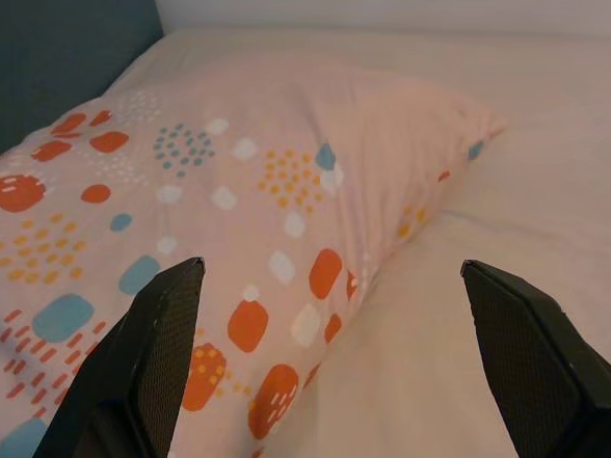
[request] Looking at this photo, what's the depth of the spot at (x=409, y=25)?
1) 1721 millimeters
2) 849 millimeters
[reply] 2) 849 millimeters
[request] Looking at this photo, what's the depth of the spot at (x=135, y=302)?
1) 148 millimeters
2) 84 millimeters
[reply] 2) 84 millimeters
[request] Looking at this photo, what's the depth of the spot at (x=397, y=422)?
1) 322 millimeters
2) 210 millimeters
[reply] 1) 322 millimeters
[request] Looking at this photo, what's the depth of the spot at (x=340, y=35)?
1) 439 millimeters
2) 225 millimeters
3) 856 millimeters
[reply] 3) 856 millimeters
[request] Looking at this photo, what's the depth of the spot at (x=586, y=453)?
1) 106 millimeters
2) 70 millimeters
[reply] 2) 70 millimeters
[request] Looking at this photo, what's the depth of the spot at (x=482, y=285)?
1) 185 millimeters
2) 104 millimeters
[reply] 2) 104 millimeters
[request] From the viewpoint of this shot, is the spot at (x=372, y=440) under 200 millimeters away?
1) Yes
2) No
[reply] 2) No
